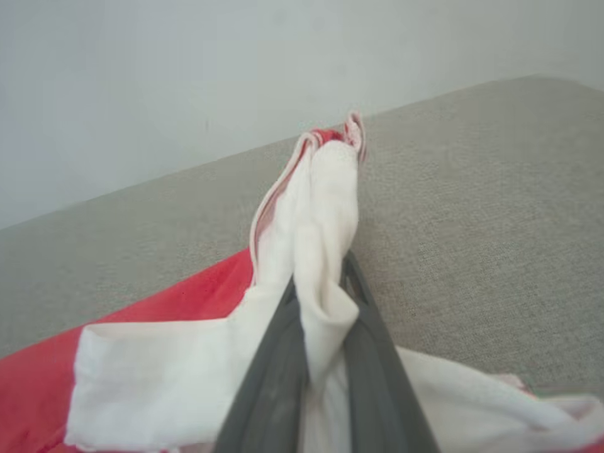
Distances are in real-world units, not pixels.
### Quick check: how far is the point at (123, 302) from the point at (265, 15)? A rough figure will do. Write numbers in words.
seventeen inches

### Please report how much more distance separates the camera from the point at (146, 216) than from the point at (176, 239). A rough figure will do. Write numbers in words.
two inches

### Give me the direct distance from the point at (48, 280) to the point at (137, 170). A rough figure will do. Write numbers in words.
fourteen inches

